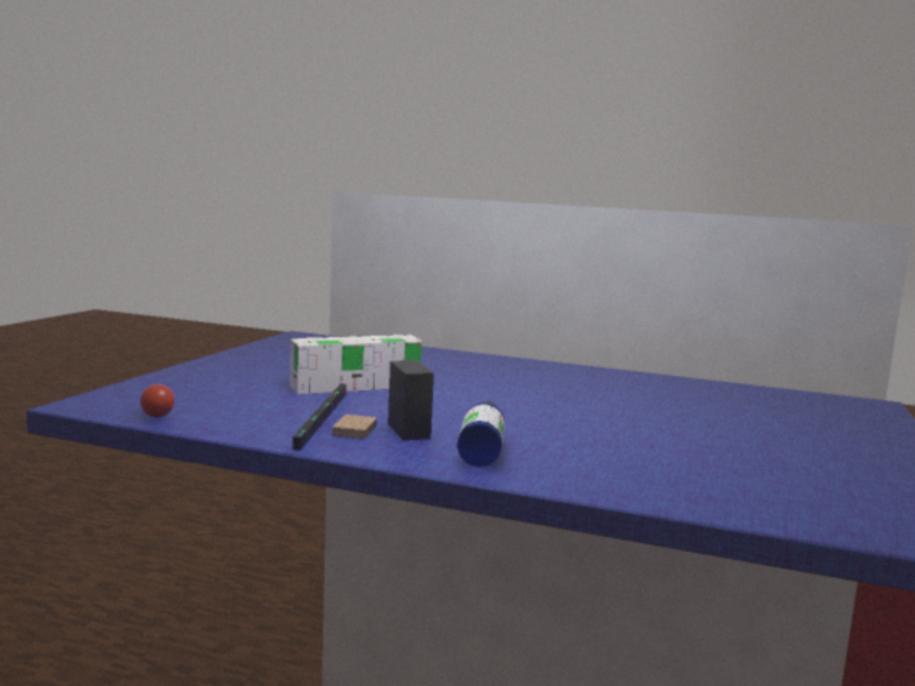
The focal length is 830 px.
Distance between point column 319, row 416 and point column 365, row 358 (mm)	190
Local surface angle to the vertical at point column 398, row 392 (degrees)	0
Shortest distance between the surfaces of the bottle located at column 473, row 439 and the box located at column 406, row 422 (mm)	37
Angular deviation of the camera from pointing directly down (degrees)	79
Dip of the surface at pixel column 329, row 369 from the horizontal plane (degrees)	90
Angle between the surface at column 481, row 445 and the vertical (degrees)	0
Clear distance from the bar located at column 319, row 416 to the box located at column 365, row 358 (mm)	10
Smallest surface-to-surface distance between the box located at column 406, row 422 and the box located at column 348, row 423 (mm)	16
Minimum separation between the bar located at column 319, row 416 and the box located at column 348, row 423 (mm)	21
